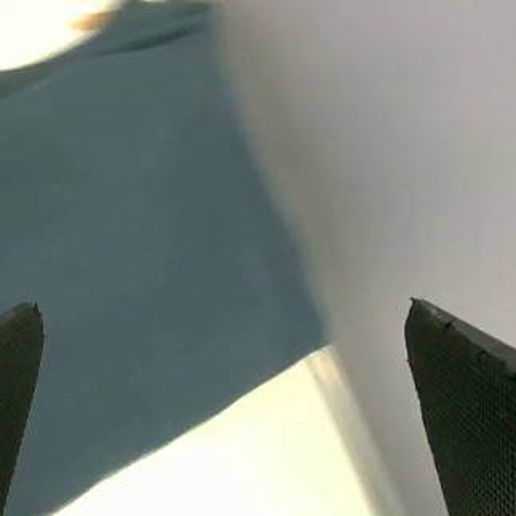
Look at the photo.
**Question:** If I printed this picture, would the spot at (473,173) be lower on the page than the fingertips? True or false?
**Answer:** false

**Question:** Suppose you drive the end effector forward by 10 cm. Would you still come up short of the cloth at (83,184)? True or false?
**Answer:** true

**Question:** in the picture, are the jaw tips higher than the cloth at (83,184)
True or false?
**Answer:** false

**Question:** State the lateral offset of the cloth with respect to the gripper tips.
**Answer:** 8.1 cm left

